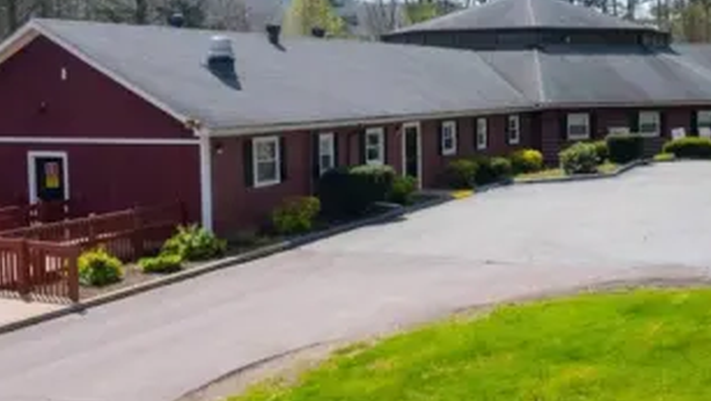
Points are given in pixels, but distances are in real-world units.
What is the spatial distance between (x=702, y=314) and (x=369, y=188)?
13.7m

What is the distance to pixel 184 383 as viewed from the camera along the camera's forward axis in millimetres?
11601

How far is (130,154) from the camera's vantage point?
72.5 ft

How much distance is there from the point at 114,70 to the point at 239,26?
1946 inches

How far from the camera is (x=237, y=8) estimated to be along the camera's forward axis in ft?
238

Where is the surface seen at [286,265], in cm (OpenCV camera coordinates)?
(-126, 122, 1868)

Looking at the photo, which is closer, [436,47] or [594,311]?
[594,311]

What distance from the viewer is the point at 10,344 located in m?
14.2

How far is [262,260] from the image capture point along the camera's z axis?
19.4 meters

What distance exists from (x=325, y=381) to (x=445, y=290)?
4727 mm

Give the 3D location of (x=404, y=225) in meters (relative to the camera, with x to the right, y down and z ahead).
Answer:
(1.19, 0.59, 22.56)

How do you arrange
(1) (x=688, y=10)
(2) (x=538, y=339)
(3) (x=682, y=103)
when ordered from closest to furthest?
(2) (x=538, y=339), (3) (x=682, y=103), (1) (x=688, y=10)

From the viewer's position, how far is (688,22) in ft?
216

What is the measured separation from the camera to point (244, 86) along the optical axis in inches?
945

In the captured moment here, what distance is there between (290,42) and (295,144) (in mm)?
7908

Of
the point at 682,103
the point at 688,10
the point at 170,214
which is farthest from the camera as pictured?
the point at 688,10

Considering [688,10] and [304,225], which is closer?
[304,225]

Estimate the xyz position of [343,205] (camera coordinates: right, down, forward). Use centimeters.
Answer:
(-23, 10, 2392)

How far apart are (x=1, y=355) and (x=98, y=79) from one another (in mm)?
10118

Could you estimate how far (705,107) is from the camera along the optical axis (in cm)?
3816

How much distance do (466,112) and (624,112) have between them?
9553mm

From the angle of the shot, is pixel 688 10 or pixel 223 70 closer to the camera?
pixel 223 70

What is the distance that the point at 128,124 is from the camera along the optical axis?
22.1 m
